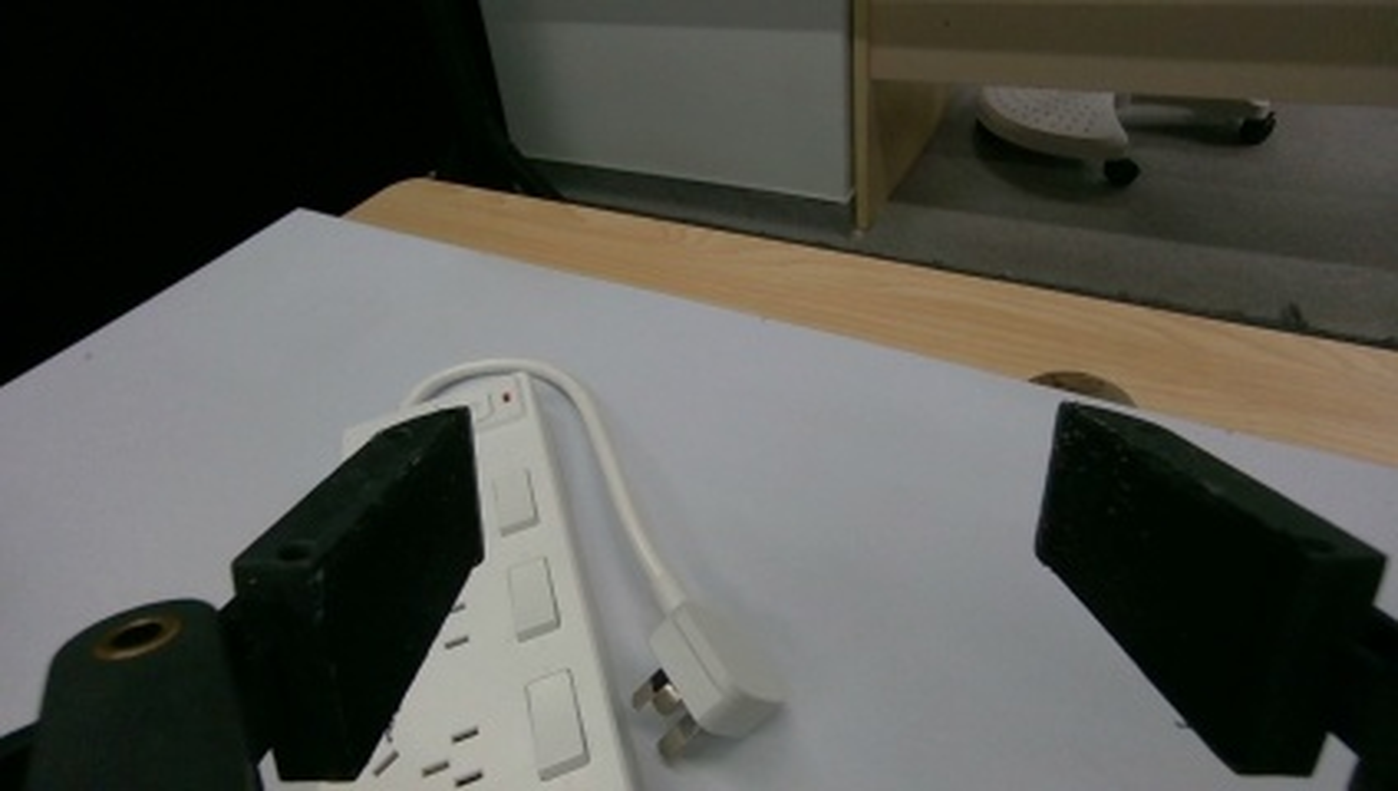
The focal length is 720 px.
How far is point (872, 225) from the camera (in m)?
1.51
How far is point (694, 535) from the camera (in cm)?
27.5
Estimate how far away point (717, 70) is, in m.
1.42
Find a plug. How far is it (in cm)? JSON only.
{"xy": [717, 687], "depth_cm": 19.7}
